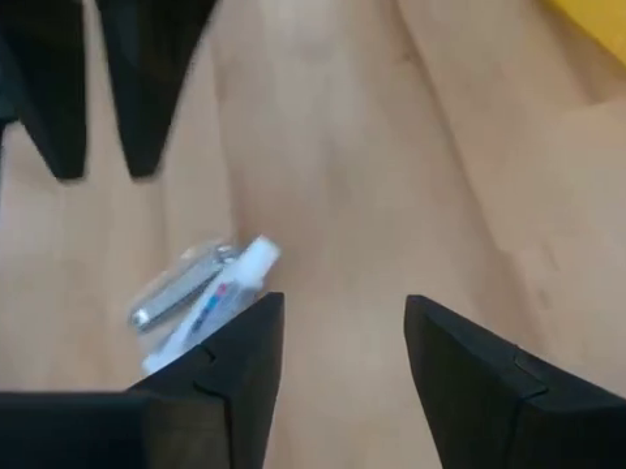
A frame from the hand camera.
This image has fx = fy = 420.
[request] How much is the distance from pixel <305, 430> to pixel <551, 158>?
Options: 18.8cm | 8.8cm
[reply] 18.8cm
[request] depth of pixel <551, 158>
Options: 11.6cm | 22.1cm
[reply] 22.1cm
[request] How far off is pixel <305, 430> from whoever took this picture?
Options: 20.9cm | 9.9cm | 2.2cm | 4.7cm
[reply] 20.9cm
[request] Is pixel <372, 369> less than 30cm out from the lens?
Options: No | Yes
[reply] Yes
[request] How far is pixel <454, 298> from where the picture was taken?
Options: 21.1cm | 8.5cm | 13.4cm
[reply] 21.1cm
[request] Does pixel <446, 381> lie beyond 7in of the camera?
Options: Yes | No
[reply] No
